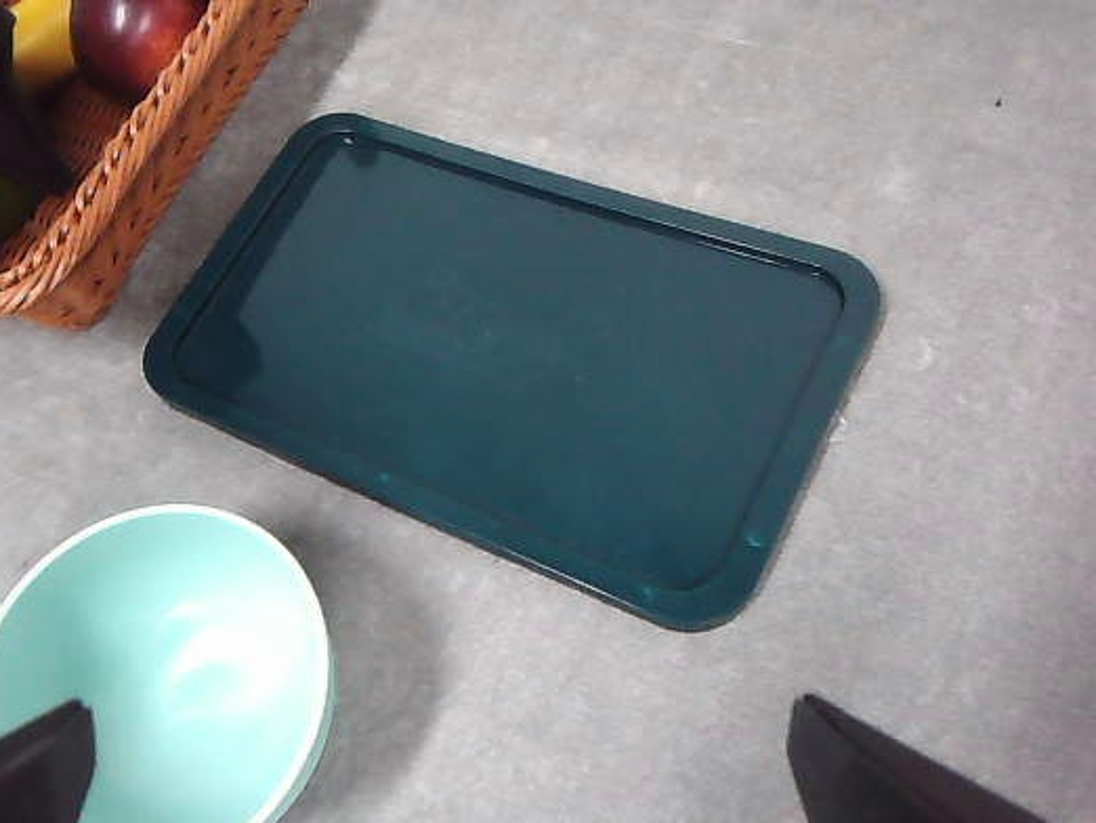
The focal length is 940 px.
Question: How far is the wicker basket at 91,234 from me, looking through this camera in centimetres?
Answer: 37.4

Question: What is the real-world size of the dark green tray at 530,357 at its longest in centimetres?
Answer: 26.9

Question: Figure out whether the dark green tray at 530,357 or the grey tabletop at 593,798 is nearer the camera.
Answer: grey tabletop

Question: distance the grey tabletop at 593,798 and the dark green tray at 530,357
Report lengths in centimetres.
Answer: 16.8

